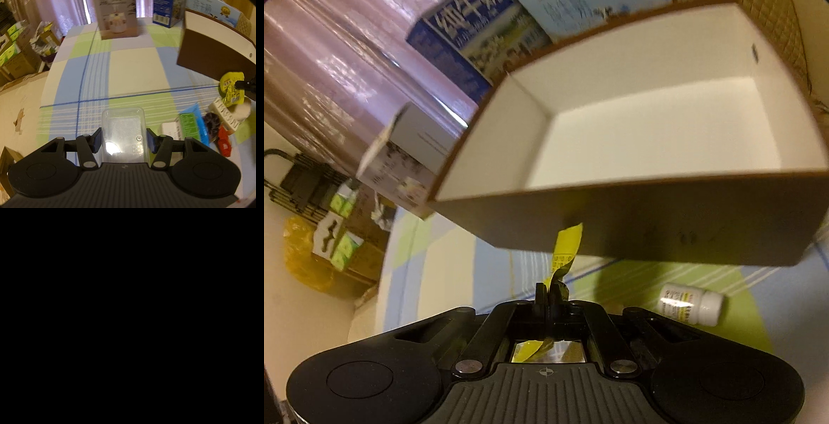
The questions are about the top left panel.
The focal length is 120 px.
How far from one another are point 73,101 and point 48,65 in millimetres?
874

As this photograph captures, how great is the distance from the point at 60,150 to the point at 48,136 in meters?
0.209

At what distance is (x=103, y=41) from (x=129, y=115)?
1.156 ft

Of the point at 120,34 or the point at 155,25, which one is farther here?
the point at 155,25

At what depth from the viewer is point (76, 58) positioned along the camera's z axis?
350 mm

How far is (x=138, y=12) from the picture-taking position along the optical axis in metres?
1.087

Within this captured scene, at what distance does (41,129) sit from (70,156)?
0.109 meters

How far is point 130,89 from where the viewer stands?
0.276 meters

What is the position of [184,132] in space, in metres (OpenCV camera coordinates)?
(0.090, 0.047, 0.162)

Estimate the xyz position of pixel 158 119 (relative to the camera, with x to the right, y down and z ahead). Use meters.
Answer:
(0.069, 0.036, 0.236)

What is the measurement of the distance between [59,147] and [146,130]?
0.302 ft

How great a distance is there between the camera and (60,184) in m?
0.040

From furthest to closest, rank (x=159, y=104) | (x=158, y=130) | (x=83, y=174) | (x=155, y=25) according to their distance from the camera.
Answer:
(x=155, y=25), (x=159, y=104), (x=158, y=130), (x=83, y=174)

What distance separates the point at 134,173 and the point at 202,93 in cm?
28.7

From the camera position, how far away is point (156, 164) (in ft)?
0.199

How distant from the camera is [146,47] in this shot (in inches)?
13.88

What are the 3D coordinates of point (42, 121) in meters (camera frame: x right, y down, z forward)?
(-0.210, 0.051, 0.248)

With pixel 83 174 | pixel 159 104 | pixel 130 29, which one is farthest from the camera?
pixel 130 29

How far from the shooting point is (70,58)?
13.96 inches

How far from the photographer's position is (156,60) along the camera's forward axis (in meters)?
0.320

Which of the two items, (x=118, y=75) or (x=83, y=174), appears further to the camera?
(x=118, y=75)

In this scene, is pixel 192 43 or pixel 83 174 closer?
pixel 83 174

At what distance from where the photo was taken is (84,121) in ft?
0.802
